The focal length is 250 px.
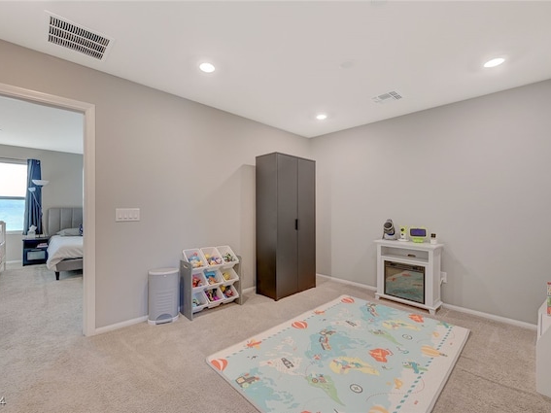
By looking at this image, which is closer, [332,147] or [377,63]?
[377,63]

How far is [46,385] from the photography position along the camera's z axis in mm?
1652

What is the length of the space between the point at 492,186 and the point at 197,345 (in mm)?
3624

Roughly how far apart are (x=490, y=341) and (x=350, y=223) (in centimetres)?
215

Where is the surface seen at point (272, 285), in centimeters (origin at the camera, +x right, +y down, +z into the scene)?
(-5, 108, 342)

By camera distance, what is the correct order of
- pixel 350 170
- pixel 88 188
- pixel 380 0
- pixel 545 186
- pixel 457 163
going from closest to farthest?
pixel 380 0, pixel 88 188, pixel 545 186, pixel 457 163, pixel 350 170

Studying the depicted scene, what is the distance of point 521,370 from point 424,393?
0.95 meters

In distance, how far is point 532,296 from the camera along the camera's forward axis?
282 centimetres

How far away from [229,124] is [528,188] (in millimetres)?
3560

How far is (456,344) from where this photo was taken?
239cm

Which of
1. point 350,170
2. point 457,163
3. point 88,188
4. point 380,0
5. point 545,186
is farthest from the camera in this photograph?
point 350,170

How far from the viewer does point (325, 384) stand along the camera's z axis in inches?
71.1

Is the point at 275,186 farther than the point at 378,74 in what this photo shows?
Yes

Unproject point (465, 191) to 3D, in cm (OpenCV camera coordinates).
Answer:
(232, -18, 321)

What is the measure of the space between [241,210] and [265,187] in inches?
20.0

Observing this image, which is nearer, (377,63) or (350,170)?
(377,63)

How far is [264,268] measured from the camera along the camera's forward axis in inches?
140

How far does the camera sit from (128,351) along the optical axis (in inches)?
82.7

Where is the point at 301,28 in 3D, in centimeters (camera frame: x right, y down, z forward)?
(19, -135, 191)

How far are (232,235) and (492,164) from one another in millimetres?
3290

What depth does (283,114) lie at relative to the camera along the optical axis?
3625 millimetres

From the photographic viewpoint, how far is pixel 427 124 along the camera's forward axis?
11.5ft

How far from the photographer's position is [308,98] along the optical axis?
3121 mm
